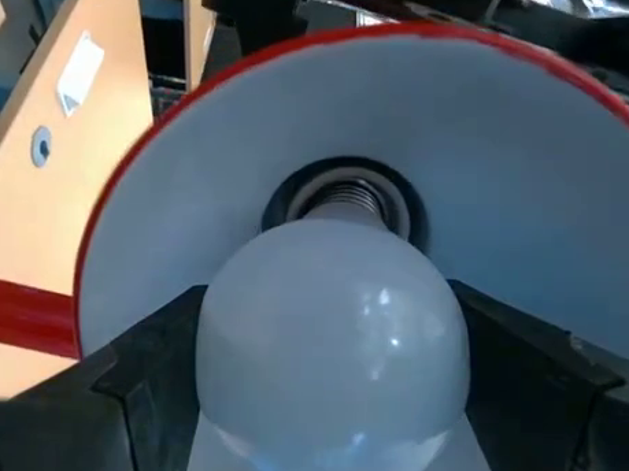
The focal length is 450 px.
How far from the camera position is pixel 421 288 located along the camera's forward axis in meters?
0.087

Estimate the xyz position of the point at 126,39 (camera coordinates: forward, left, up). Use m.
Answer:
(1.136, 0.502, 0.526)

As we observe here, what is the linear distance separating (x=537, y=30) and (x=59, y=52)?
895 millimetres

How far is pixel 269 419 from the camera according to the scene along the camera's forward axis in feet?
0.257

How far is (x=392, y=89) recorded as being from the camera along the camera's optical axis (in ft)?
0.339

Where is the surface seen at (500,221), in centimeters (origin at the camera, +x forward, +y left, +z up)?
(12.2, -4.9, 0.4)

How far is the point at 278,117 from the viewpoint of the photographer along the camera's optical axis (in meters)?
0.106

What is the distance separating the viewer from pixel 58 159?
83.6 cm

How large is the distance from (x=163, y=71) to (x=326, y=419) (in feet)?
7.810

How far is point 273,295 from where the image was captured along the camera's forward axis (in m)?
0.082

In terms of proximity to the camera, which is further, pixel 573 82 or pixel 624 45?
pixel 624 45

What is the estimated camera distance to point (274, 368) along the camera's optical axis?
0.257 ft

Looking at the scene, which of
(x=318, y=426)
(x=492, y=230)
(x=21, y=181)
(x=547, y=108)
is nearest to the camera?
(x=318, y=426)

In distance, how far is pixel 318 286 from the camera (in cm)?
8.2

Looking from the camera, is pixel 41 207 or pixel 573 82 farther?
pixel 41 207

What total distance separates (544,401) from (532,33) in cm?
10.2

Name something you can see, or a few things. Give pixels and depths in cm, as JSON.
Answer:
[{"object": "bulb", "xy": [336, 333], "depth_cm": 7.9}, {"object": "socket", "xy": [293, 191], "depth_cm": 12.3}, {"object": "lamp shade", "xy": [499, 163], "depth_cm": 11.2}]

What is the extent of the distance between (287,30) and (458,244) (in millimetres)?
76
